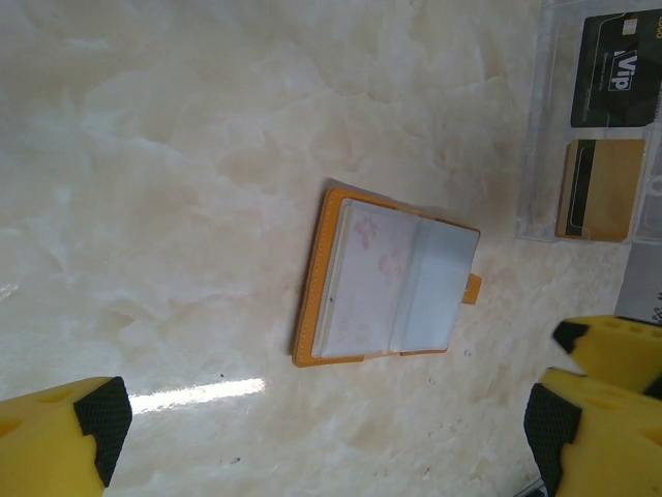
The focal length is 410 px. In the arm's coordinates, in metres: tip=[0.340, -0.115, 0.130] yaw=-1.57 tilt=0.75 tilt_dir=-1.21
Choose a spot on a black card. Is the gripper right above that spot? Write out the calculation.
Black card: at (618, 71)
Spot straight below the gripper: (155, 286)
Gap right in the image ≈ 0.357 m
Gap up in the image ≈ 0.129 m
Image right, in the arm's axes = (cos(yaw), sin(yaw)) = (cos(-1.57), sin(-1.57)) = (0.001, -1.000)
Image up, in the arm's axes = (-sin(yaw), cos(yaw)) = (1.000, 0.001)
Move = gap right · image right + gap up · image up = 0.357 · (0.001, -1.000) + 0.129 · (1.000, 0.001) = (0.129, -0.357) m
New position = tip + move = (0.340, -0.115) + (0.129, -0.357) = (0.469, -0.472) m
Distance to move = √(0.129² + (-0.357)²) = 0.380 m
Lined up (within 0.02 m)? 0.380 ≥ 0.02, so no
